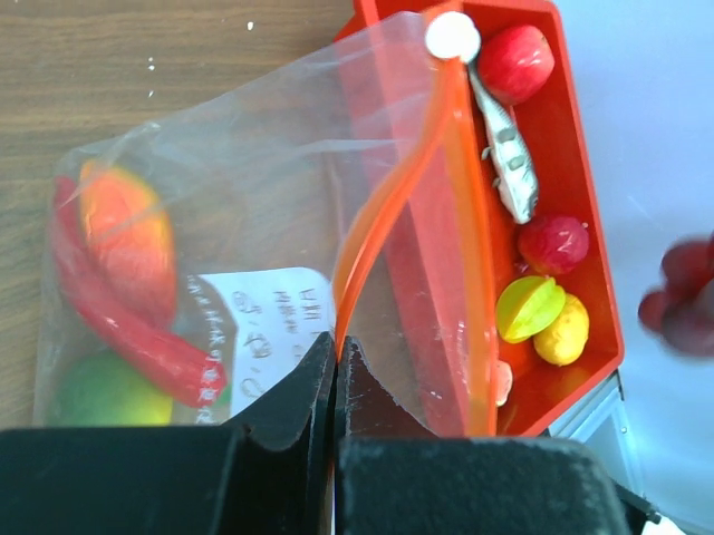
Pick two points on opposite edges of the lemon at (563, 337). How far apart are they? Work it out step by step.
Real size ≈ 8.1 cm
Edges: (546, 360), (586, 308)
Size in pixels = √((586 - 546)² + (360 - 308)²) = 66 px
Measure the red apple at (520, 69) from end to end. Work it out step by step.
Real size ≈ 7.6 cm
Edges: (496, 34), (535, 92)
Size in pixels = √((535 - 496)² + (92 - 34)²) = 70 px
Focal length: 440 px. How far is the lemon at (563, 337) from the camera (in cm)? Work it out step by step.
Distance = focal length · real size / size in pixels = 440 · 8.1 / 66 = 54.0 cm
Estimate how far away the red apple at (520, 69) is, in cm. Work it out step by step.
Distance = focal length · real size / size in pixels = 440 · 7.6 / 70 = 47.8 cm
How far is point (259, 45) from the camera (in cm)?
36.7
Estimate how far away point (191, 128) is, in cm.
33.7
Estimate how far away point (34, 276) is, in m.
0.273
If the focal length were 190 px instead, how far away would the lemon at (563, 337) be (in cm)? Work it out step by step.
Distance = focal length · real size / size in pixels = 190 · 8.1 / 66 = 23.3 cm
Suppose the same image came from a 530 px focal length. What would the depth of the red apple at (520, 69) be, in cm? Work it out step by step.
Distance = focal length · real size / size in pixels = 530 · 7.6 / 70 = 57.5 cm
